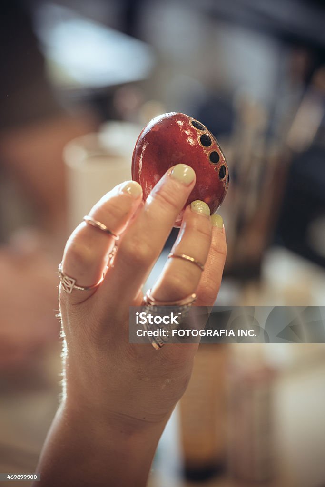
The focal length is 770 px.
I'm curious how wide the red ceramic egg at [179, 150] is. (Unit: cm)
4.9
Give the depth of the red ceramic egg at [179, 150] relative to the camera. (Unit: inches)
14.3
